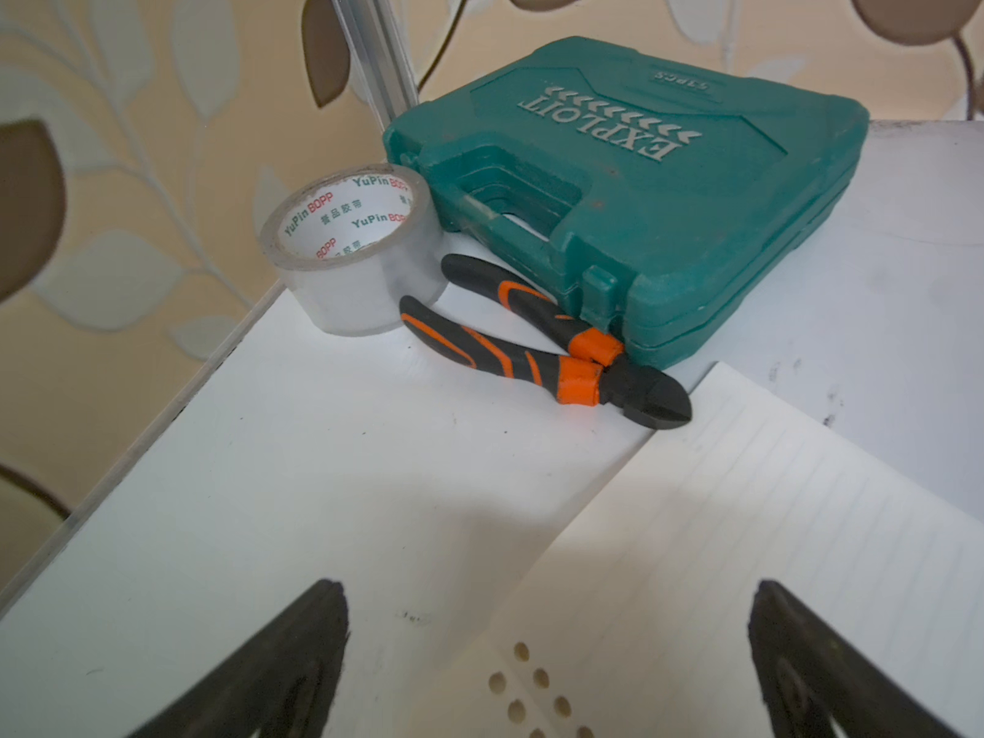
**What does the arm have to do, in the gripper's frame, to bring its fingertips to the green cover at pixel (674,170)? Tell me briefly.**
Looks like 6.2 cm right, 7.8 cm up and 16.1 cm forward.

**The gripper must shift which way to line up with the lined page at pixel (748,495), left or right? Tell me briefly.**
Confirmed: right.

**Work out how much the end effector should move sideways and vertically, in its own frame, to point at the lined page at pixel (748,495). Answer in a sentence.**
Aligning the claw with the lined page at pixel (748,495) in the gripper's frame takes 7.9 cm right and 2.8 cm down.

